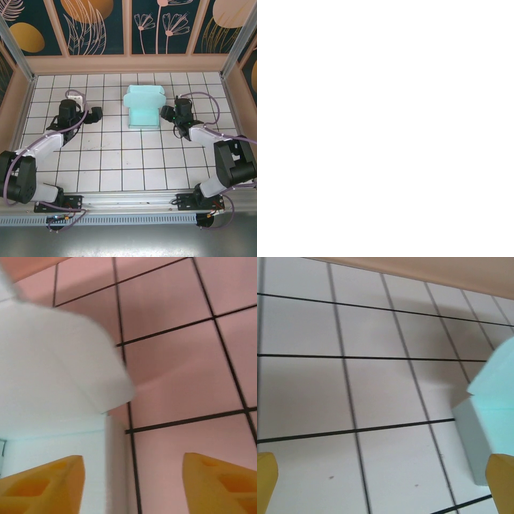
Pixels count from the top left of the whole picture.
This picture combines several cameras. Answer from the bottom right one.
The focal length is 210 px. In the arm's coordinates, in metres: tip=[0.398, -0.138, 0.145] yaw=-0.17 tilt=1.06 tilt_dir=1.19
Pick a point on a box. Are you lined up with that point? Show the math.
Box: pixel (508, 418)
Where the gripper would land if lowered straight down: (331, 493)
Offset right in the picture ≈ 0.262 m
Offset up in the picture ≈ 0.116 m
Picture right, in the arm's axes = (cos(yaw), sin(yaw)) = (cos(-0.17), sin(-0.17)) = (0.986, -0.169)
Picture up, in the arm's axes = (-sin(yaw), cos(yaw)) = (0.169, 0.986)
Move = offset right * picture right + offset up * picture up = 0.262 * (0.986, -0.169) + 0.116 * (0.169, 0.986) = (0.278, 0.070) m
Target = tip + move = (0.398, -0.138) + (0.278, 0.070) = (0.676, -0.068) m
Length of the move = sqrt(0.278^2 + 0.070^2) = 0.287 m
Lined up (within 0.02 m)? 0.287 >= 0.02, so no
